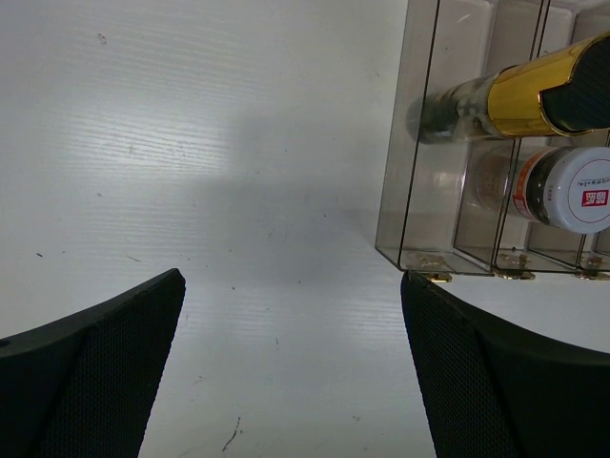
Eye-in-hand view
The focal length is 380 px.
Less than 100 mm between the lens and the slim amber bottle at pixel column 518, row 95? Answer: nope
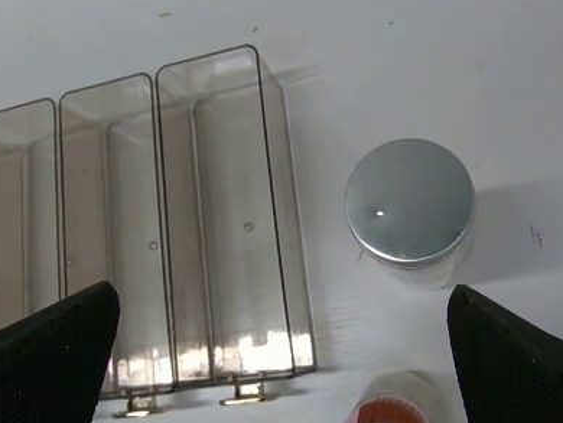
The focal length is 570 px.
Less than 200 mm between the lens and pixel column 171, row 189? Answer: nope
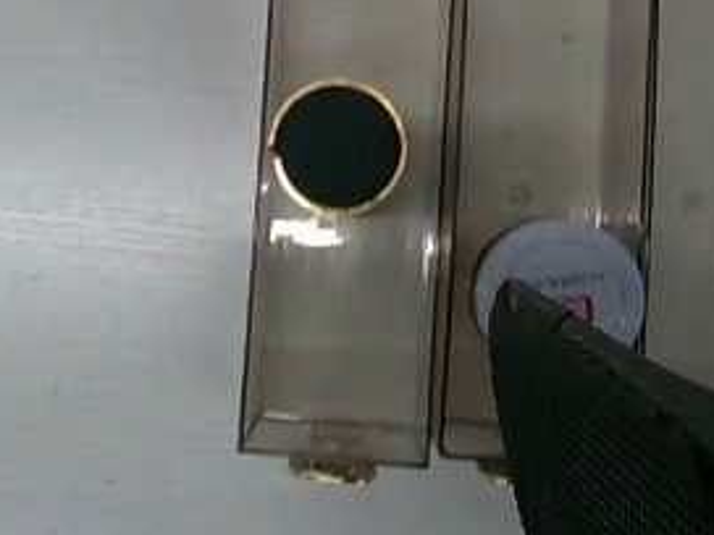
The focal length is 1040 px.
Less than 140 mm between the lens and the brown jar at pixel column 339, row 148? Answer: nope
